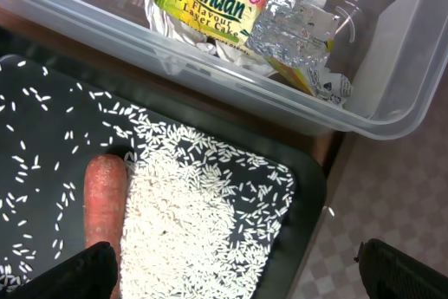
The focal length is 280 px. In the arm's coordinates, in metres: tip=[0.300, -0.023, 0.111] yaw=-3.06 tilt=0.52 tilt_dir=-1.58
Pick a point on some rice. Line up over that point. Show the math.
Rice: at (191, 226)
Going straight down, the gripper lands at: (225, 210)
Offset right in the image ≈ -0.025 m
Offset up in the image ≈ -0.011 m
Image right, in the arm's axes = (cos(yaw), sin(yaw)) = (cos(-3.06), sin(-3.06)) = (-0.997, -0.082)
Image up, in the arm's axes = (-sin(yaw), cos(yaw)) = (0.082, -0.997)
Move = offset right × image right + offset up × image up = -0.025 × (-0.997, -0.082) + (-0.011) × (0.082, -0.997) = (0.024, 0.013) m
Target = tip + move = (0.300, -0.023) + (0.024, 0.013) = (0.324, -0.010) m
Length of the move = √(0.024² + 0.013²) = 0.027 m
Lined up to begin with (within 0.02 m)? 0.027 ≥ 0.02, so no
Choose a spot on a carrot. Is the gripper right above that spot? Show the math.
Carrot: at (104, 204)
Going straight down, the gripper lands at: (225, 210)
Offset right in the image ≈ -0.081 m
Offset up in the image ≈ 0.007 m
Image right, in the arm's axes = (cos(yaw), sin(yaw)) = (cos(-3.06), sin(-3.06)) = (-0.997, -0.082)
Image up, in the arm's axes = (-sin(yaw), cos(yaw)) = (0.082, -0.997)
Move = offset right × image right + offset up × image up = -0.081 × (-0.997, -0.082) + 0.007 × (0.082, -0.997) = (0.081, 0.000) m
Target = tip + move = (0.300, -0.023) + (0.081, 0.000) = (0.381, -0.023) m
Length of the move = √(0.081² + 0.000²) = 0.081 m
Lined up (within 0.02 m)? 0.081 ≥ 0.02, so no
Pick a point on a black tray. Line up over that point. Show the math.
Black tray: at (8, 130)
Going straight down, the gripper lands at: (225, 210)
Offset right in the image ≈ -0.165 m
Offset up in the image ≈ 0.059 m
Image right, in the arm's axes = (cos(yaw), sin(yaw)) = (cos(-3.06), sin(-3.06)) = (-0.997, -0.082)
Image up, in the arm's axes = (-sin(yaw), cos(yaw)) = (0.082, -0.997)
Move = offset right × image right + offset up × image up = -0.165 × (-0.997, -0.082) + 0.059 × (0.082, -0.997) = (0.169, -0.045) m
Target = tip + move = (0.300, -0.023) + (0.169, -0.045) = (0.469, -0.068) m
Length of the move = √(0.169² + (-0.045)²) = 0.175 m
Lined up to begin with (within 0.02 m)? 0.175 ≥ 0.02, so no
